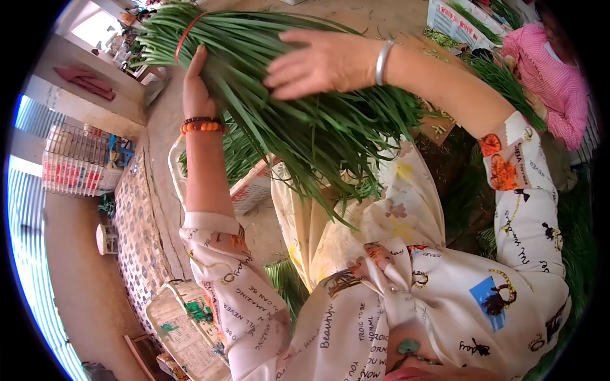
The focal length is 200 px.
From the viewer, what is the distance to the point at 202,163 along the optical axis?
20.6cm

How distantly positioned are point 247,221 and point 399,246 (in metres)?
0.948

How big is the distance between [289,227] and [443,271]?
1.309 feet

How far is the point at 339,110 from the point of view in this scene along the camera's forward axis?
0.238 meters

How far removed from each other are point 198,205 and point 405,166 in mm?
421

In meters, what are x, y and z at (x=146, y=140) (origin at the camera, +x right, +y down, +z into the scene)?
(-1.852, -0.603, 1.616)

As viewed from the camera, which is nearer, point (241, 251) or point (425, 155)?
point (241, 251)

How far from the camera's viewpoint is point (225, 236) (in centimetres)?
21.9

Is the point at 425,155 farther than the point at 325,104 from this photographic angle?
Yes

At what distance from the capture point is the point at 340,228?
40.4 cm

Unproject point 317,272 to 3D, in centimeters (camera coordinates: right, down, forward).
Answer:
(2.1, 17.1, 39.9)

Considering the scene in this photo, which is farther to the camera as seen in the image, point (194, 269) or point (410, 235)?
point (410, 235)

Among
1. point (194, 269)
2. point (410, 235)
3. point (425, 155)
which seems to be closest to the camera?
point (194, 269)

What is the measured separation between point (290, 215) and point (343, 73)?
1.310 ft

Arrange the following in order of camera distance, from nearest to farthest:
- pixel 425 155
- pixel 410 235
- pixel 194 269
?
pixel 194 269, pixel 410 235, pixel 425 155

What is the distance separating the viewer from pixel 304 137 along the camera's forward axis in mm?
263

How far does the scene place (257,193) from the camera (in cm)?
90.7

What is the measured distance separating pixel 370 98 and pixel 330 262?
29.7 centimetres

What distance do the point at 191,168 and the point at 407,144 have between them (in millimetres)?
482

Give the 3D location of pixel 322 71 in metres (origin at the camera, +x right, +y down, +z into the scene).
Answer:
(0.015, -0.120, 0.165)

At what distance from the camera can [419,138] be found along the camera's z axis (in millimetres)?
832

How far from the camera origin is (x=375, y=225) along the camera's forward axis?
0.354 meters

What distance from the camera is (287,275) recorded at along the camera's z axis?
2.784 ft
